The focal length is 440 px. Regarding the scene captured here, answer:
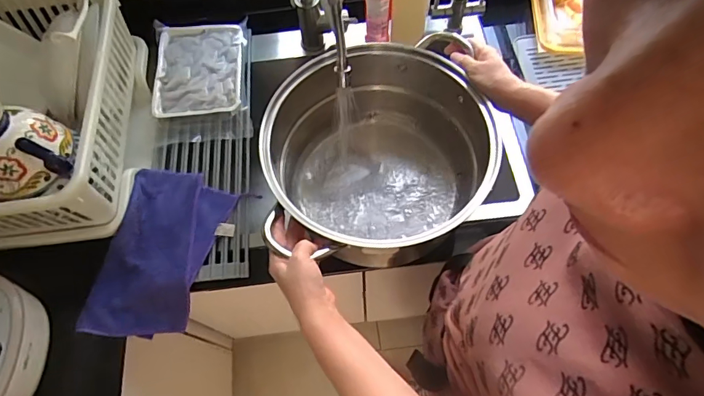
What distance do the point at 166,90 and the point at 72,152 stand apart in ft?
0.796

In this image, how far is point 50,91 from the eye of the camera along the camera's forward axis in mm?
717

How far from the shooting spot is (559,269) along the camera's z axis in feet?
0.940

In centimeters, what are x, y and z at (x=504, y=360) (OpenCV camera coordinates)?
(9.1, 9.7, 26.4)

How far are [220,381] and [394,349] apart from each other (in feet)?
1.627

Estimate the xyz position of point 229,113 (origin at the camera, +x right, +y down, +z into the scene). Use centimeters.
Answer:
(-21.7, -15.0, 77.9)

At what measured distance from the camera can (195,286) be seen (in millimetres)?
684

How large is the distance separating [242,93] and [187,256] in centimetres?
30.8

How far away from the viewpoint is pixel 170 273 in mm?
670

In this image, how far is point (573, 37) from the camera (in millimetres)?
831

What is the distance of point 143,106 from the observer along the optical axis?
0.801 meters

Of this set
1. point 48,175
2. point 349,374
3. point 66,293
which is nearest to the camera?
point 349,374

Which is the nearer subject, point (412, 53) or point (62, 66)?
point (412, 53)

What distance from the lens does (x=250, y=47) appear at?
34.26 inches

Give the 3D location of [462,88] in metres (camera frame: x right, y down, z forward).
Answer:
(0.160, -0.158, 0.639)

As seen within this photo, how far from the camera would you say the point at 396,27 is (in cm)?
84.8

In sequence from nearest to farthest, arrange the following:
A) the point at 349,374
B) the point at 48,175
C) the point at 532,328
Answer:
the point at 532,328 < the point at 349,374 < the point at 48,175

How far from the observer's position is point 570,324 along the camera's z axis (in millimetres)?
248

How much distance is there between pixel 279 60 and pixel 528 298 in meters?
0.725

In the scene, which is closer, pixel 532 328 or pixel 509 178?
pixel 532 328

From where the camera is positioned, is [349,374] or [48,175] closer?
[349,374]

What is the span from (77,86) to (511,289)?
0.747 meters

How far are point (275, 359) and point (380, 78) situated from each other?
918 millimetres
